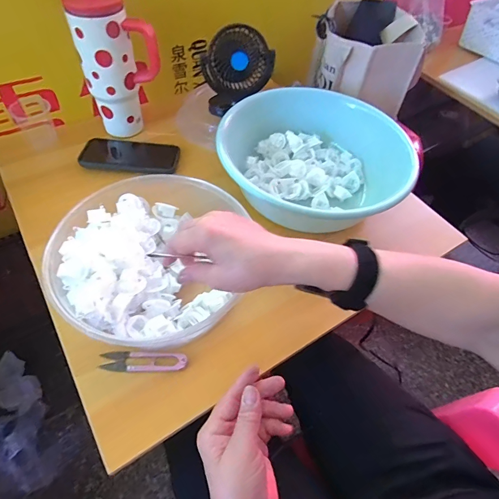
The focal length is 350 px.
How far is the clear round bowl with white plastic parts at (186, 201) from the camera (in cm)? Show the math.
Edge pixels: (45, 293), (238, 295)
Physical size ≈ 24.3 cm
Size in pixels = √((238 − 45)² + (295 − 293)²) = 193 px
Distance = focal length × physical size ÷ size in pixels = 350 × 24.3 ÷ 193 = 44.1 cm
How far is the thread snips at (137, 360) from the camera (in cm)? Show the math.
Edge pixels: (99, 365), (187, 365)
Physical size ≈ 10.5 cm
Size in pixels = 187 − 99 = 88 px
Distance = focal length × physical size ÷ size in pixels = 350 × 10.5 ÷ 88 = 41.8 cm
